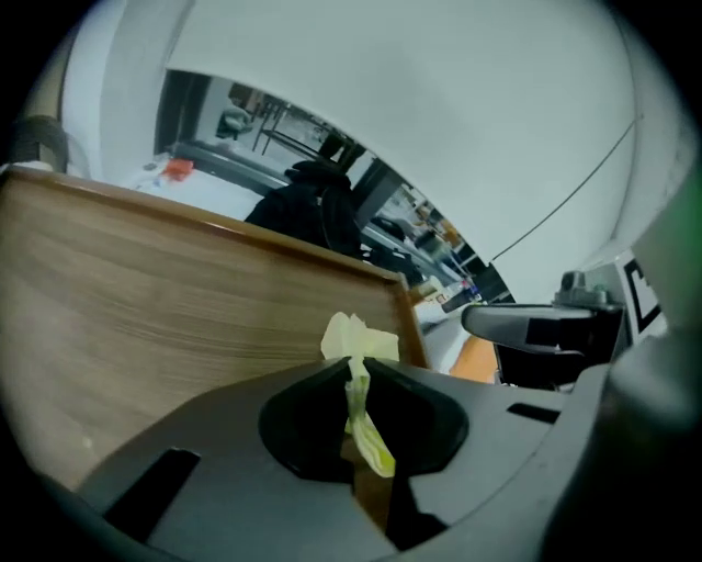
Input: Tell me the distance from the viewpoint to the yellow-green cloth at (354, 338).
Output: ~4.8 in
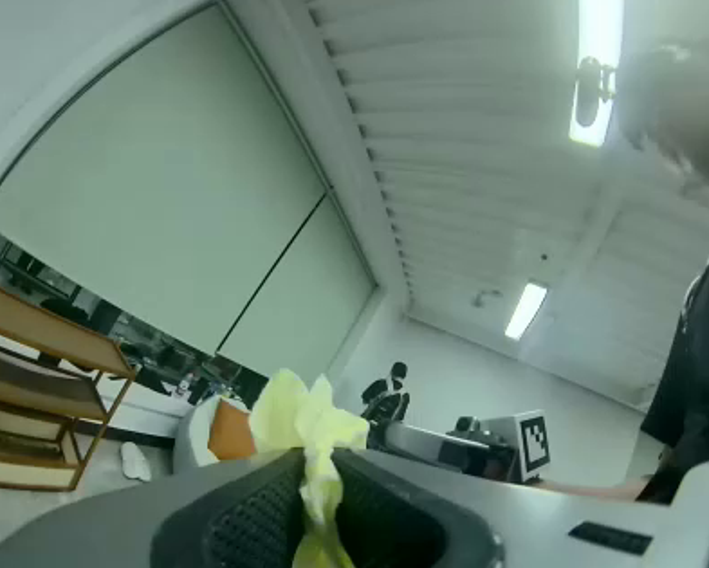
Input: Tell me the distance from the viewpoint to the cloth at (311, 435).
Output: ~4.1 in
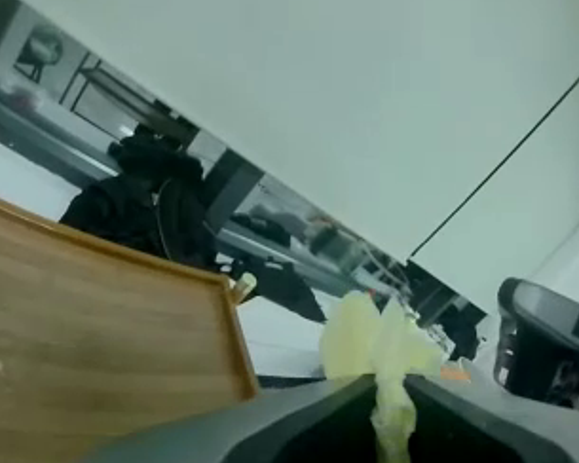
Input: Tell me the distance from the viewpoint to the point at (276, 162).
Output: ~33.2 in
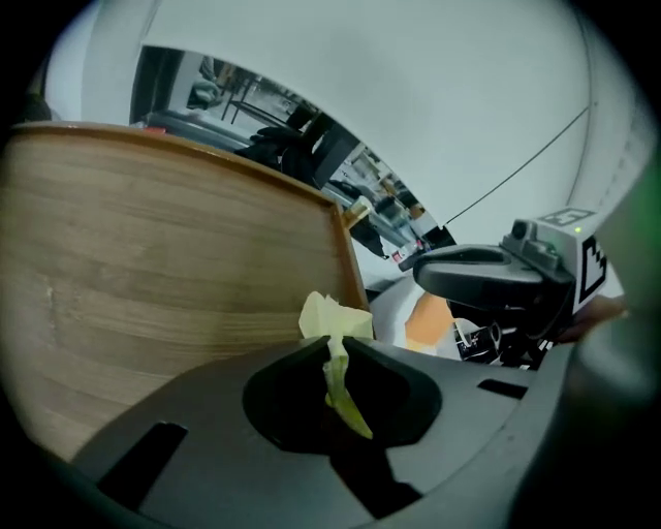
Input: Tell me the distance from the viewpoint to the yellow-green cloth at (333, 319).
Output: ~4.6 in
